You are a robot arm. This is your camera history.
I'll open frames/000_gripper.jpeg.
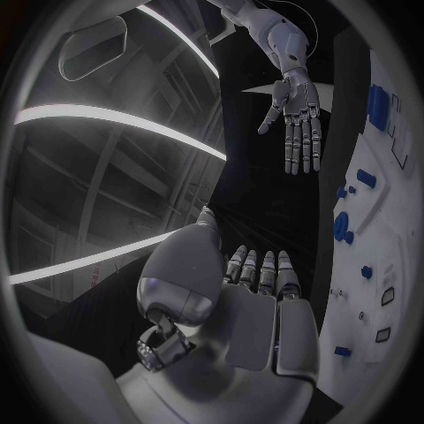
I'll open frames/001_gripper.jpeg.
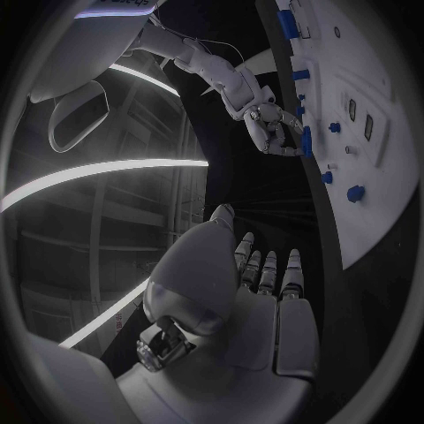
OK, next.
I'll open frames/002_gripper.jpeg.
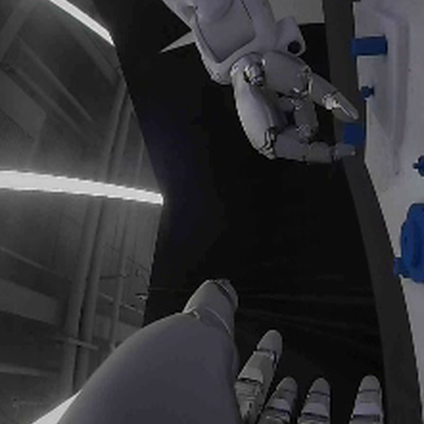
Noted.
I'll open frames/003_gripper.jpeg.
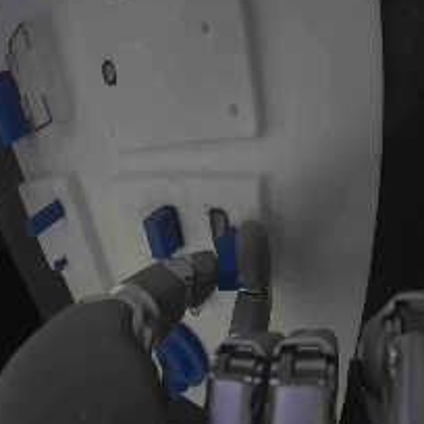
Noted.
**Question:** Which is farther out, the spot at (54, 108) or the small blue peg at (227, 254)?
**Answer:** spot at (54, 108)

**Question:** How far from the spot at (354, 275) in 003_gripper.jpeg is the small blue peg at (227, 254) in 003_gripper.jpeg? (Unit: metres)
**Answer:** 0.06

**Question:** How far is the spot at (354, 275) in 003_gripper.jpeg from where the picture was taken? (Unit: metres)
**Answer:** 0.12

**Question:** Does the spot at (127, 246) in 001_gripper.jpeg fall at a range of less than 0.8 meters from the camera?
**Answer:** Nope

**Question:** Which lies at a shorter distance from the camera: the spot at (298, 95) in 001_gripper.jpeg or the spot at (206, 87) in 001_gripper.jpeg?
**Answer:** spot at (298, 95) in 001_gripper.jpeg

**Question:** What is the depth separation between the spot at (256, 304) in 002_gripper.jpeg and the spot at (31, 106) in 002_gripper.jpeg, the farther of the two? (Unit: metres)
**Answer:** 1.07

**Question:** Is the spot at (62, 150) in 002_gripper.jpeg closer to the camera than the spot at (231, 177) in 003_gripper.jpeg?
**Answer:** Nope

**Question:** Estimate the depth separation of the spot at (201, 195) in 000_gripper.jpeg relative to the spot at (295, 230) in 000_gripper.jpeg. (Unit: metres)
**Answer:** 2.24

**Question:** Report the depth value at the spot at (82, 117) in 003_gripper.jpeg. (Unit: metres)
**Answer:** 0.20

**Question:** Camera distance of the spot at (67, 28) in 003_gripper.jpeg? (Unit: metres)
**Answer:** 0.17

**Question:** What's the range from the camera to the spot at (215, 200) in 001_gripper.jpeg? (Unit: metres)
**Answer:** 1.60

